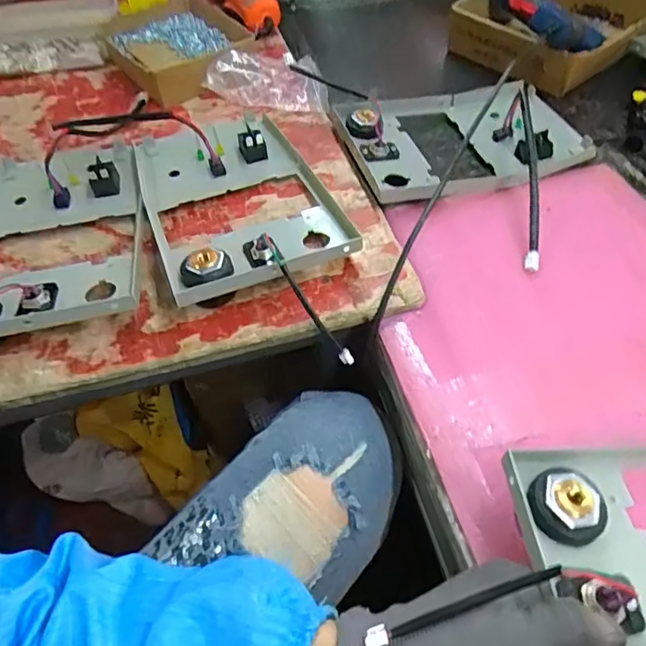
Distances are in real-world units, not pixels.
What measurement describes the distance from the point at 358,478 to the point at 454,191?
0.877 feet

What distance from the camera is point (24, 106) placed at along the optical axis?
608 millimetres

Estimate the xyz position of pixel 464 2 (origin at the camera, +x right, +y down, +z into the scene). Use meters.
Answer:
(0.184, -0.416, 0.668)

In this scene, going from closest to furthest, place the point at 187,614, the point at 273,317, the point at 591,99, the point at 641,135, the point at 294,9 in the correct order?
the point at 187,614 → the point at 273,317 → the point at 641,135 → the point at 591,99 → the point at 294,9

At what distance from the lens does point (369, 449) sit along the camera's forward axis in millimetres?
386

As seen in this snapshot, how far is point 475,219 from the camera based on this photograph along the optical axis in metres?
0.465

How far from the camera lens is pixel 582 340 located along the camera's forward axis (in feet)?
1.283

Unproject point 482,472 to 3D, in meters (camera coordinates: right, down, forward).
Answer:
(0.101, 0.094, 0.338)

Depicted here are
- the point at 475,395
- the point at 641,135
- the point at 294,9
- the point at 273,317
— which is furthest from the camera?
the point at 294,9

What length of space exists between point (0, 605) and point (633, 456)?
341mm

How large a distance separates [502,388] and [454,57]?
1.652 feet

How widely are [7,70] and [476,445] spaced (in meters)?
0.701

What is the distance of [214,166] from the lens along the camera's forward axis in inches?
19.39

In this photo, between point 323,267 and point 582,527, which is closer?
point 582,527

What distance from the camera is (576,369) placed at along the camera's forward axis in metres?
0.377

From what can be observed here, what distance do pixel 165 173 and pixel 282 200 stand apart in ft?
0.381

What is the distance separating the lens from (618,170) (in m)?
0.515

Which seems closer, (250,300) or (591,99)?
(250,300)

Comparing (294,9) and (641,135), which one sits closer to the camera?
(641,135)

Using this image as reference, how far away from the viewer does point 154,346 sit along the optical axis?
1.301ft

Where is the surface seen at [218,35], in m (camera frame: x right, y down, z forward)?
(-0.129, -0.356, 0.647)

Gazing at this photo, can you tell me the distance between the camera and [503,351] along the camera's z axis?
387mm

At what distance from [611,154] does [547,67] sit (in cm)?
12.9
